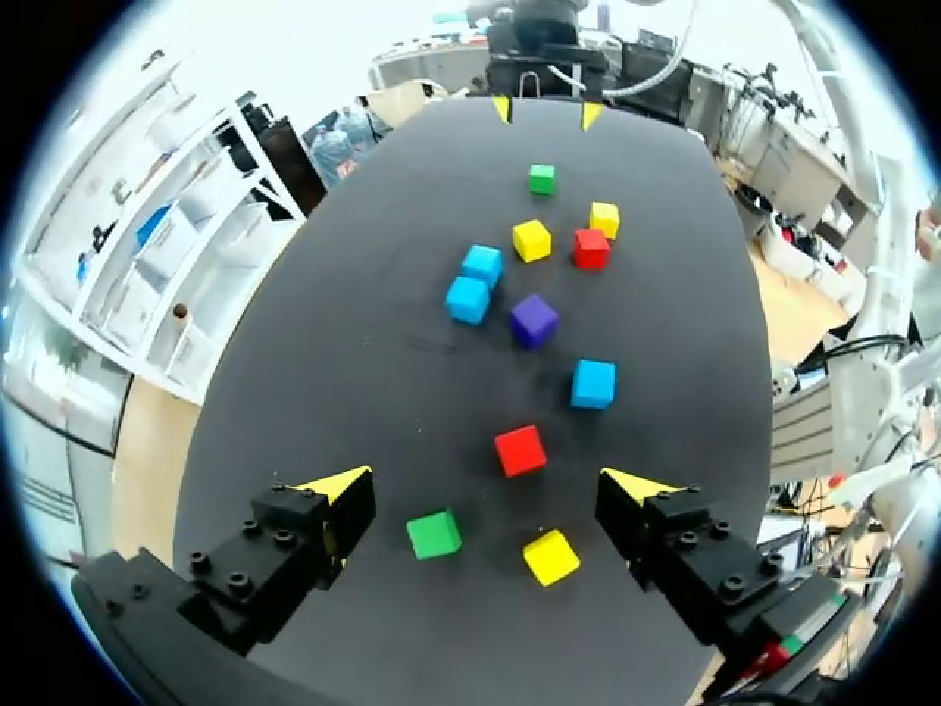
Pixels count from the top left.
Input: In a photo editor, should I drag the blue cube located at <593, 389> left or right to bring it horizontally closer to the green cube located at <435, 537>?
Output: left
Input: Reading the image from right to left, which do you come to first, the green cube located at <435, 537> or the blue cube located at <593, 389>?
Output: the blue cube
